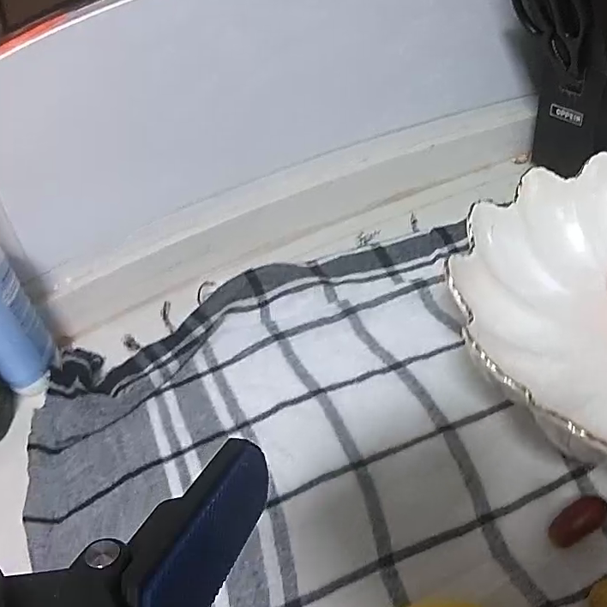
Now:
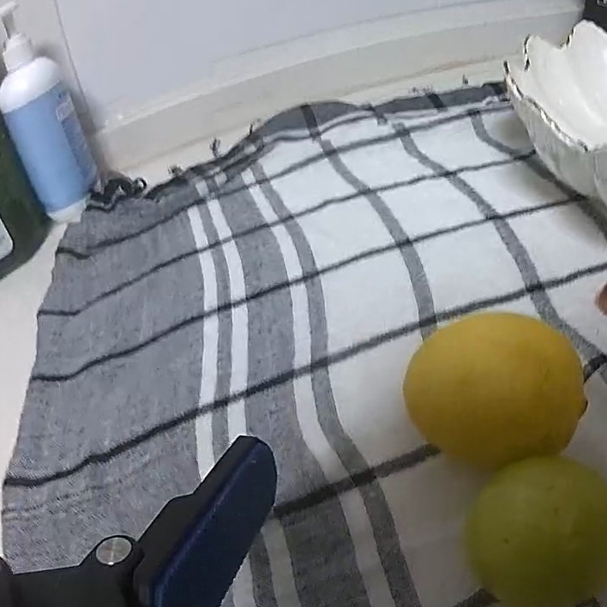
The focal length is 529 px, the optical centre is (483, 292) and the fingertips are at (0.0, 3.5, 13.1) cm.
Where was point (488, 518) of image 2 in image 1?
out of view
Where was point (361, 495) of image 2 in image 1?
out of view
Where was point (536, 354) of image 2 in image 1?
out of view
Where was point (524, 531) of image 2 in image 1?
out of view
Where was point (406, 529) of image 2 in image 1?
out of view
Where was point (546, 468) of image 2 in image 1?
out of view
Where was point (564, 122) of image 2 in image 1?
[512, 307]
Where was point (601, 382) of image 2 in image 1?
out of view
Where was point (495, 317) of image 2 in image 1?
out of view
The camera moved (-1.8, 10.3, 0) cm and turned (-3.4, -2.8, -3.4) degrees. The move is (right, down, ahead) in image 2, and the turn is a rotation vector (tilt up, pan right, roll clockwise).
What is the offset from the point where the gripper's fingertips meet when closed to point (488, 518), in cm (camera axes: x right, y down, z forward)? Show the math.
Match in image 1: out of view, so can't triangulate
Depth by eye ≈ 13.7 cm
Right of the camera ≈ 0.1 cm
Down from the camera ≈ 6.2 cm
Offset = (right, down, depth) - fingertips = (0.1, 6.2, 13.7) - (0.0, 3.5, 13.1) = (0.1, 2.7, 0.6) cm
If I closed now, would that point be between the fingertips? no
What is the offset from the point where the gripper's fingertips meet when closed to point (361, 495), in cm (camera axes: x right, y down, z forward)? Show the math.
Match in image 1: out of view, so can't triangulate
Depth by eye ≈ 18.0 cm
Right of the camera ≈ -4.5 cm
Down from the camera ≈ 7.4 cm
Offset = (right, down, depth) - fingertips = (-4.5, 7.4, 18.0) - (0.0, 3.5, 13.1) = (-4.5, 3.9, 4.9) cm
If I closed now, would that point be between the fingertips? no
